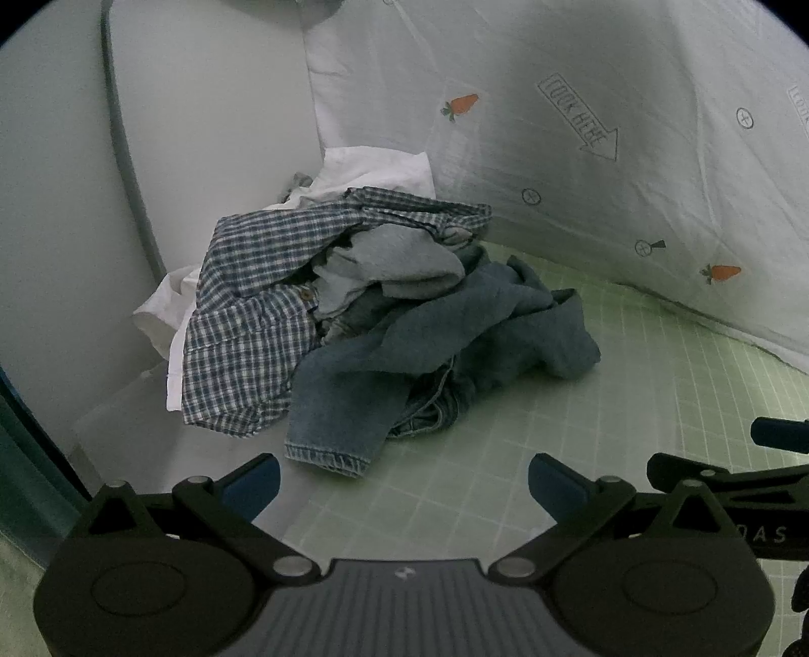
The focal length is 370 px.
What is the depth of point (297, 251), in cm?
34.7
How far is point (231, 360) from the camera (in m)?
0.319
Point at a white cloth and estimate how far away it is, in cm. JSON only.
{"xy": [164, 316], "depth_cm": 35.8}
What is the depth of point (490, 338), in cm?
37.1
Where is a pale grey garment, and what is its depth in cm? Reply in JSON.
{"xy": [403, 259], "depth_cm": 35.8}
